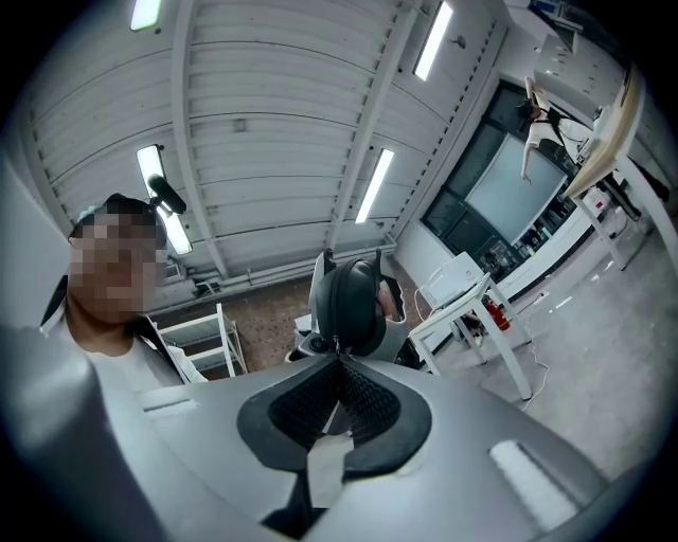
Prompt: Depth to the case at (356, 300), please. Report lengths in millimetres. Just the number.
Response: 127

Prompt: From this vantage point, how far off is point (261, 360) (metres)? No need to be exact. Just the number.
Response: 2.00

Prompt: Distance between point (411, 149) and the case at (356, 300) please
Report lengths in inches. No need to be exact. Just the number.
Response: 125

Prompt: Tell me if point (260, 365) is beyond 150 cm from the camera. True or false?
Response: True.

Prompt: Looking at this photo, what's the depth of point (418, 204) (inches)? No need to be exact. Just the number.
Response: 120

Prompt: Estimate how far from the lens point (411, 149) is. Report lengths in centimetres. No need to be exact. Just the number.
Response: 215

